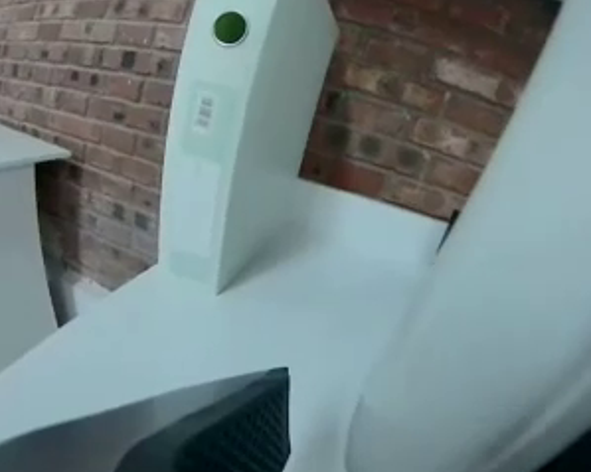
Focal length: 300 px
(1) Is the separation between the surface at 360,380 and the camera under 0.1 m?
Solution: no
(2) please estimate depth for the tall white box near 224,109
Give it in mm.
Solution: 237 mm
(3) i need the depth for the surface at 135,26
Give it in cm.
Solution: 59.5 cm
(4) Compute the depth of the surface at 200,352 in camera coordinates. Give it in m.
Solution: 0.246 m
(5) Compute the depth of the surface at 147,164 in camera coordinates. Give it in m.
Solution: 0.695 m
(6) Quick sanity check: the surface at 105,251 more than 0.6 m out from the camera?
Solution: yes
